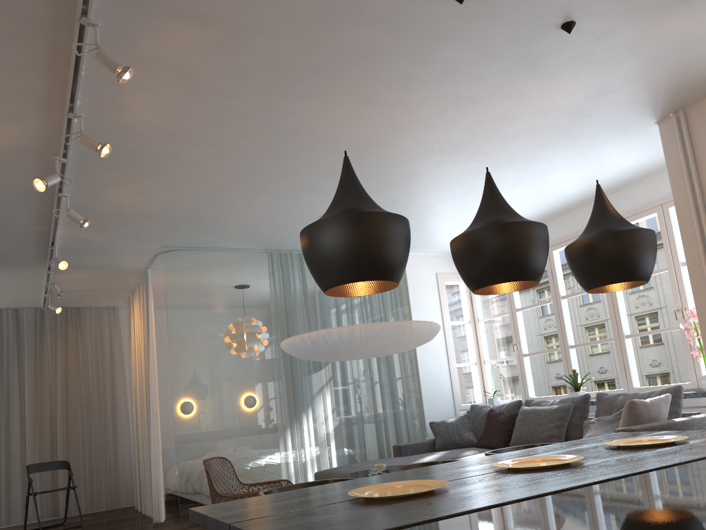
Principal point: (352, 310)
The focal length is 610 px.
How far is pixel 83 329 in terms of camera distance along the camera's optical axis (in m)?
8.38

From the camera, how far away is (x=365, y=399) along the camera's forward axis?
6814mm

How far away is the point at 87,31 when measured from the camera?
2699 mm

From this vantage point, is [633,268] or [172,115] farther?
[172,115]

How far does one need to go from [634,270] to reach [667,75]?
1759 mm

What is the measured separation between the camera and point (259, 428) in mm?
6187

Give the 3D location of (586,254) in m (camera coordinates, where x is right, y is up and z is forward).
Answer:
(1.08, 0.26, 2.81)

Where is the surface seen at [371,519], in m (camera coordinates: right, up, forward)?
(0.05, -0.58, 1.69)

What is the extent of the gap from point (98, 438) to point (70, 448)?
0.36 meters

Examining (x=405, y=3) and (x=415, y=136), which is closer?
(x=405, y=3)

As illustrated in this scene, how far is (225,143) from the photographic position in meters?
4.00

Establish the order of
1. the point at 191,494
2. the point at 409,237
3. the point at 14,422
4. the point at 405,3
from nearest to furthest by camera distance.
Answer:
the point at 409,237 → the point at 405,3 → the point at 191,494 → the point at 14,422

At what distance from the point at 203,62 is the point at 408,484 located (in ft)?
7.50

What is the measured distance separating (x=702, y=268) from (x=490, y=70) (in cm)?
208

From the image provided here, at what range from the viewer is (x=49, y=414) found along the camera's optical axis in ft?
26.2

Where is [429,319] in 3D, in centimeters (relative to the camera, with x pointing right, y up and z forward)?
(94, -11, 744)

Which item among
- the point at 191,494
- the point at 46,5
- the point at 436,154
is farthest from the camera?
the point at 191,494

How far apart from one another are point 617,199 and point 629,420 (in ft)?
8.19

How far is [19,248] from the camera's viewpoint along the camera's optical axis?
5657 millimetres

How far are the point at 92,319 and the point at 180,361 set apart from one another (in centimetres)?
314

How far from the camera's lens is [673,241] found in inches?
211

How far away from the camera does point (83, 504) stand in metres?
7.90

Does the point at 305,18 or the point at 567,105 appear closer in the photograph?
the point at 305,18
